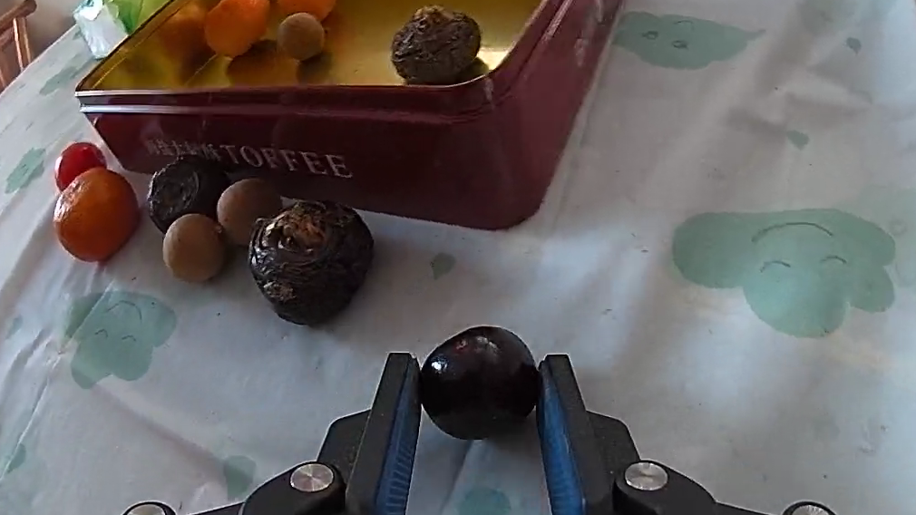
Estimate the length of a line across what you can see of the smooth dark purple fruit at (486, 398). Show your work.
Actual size ≈ 2.4 cm
Endpoints: (455, 335), (504, 434)
Size in pixels = sqrt((504 - 455)^2 + (434 - 335)^2) = 110 px
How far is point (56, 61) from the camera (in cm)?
46.4
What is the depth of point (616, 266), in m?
0.147
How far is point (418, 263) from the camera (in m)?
0.165
